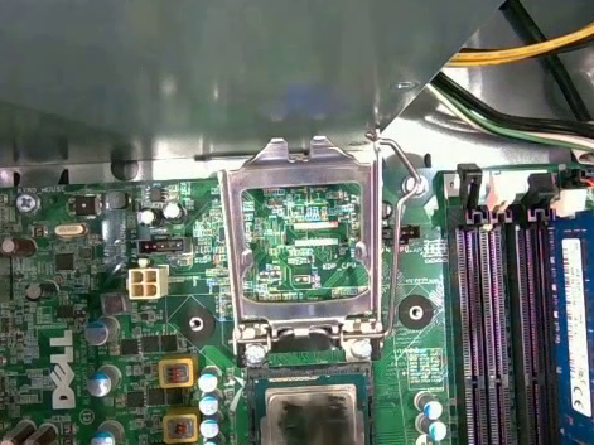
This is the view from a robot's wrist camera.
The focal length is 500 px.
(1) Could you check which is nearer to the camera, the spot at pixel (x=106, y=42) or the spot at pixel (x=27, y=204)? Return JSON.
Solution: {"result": "spot at pixel (x=106, y=42)"}
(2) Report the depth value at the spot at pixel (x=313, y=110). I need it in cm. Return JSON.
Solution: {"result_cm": 12.3}
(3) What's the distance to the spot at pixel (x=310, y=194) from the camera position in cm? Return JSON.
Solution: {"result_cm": 16.8}
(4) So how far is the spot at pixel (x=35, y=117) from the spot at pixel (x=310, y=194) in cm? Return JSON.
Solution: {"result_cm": 8.5}
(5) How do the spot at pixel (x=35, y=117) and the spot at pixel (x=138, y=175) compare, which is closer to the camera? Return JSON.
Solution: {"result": "spot at pixel (x=35, y=117)"}
